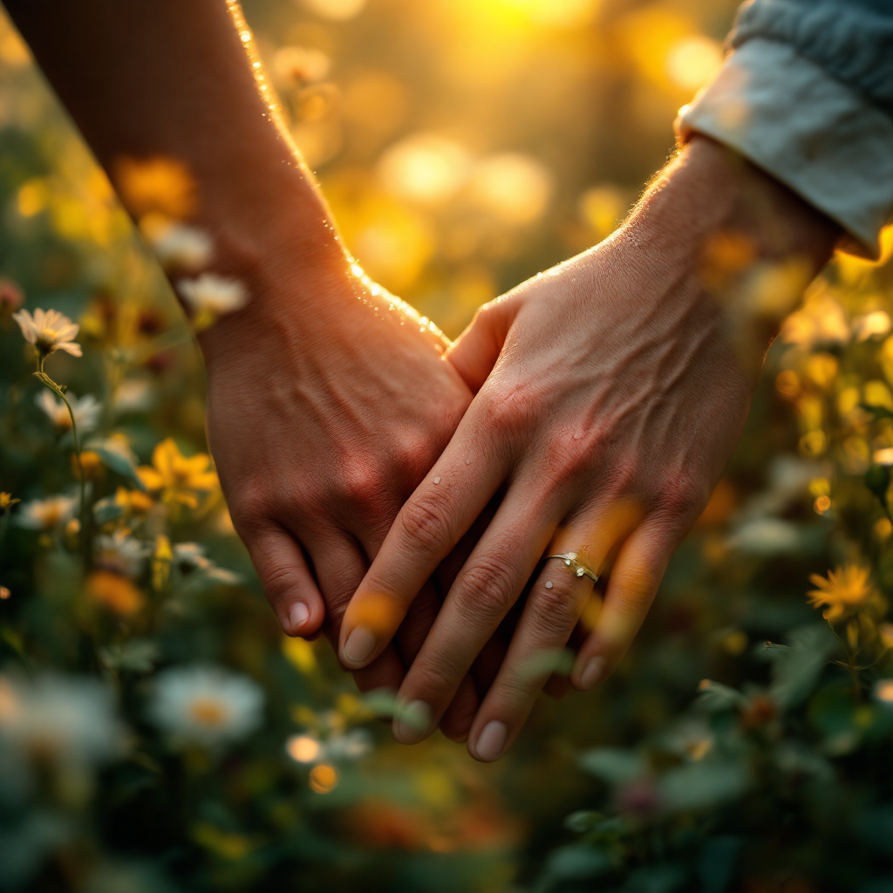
The actual distance between the white daisy at x=206, y=705 and the plant stem at x=74, y=436 is close to 94 mm.
Between the gold ring at x=577, y=566 and the plant stem at x=74, y=436, the more distant from the lens is the gold ring.
From the look of it, pixel x=704, y=253 is 418 mm from the camera.
Depth-wise, of the white daisy at x=206, y=705 and pixel x=219, y=106, the nearer is the white daisy at x=206, y=705.
The Euclidean distance from pixel x=700, y=480 to the gold ring at x=577, y=566 measures 60 mm.
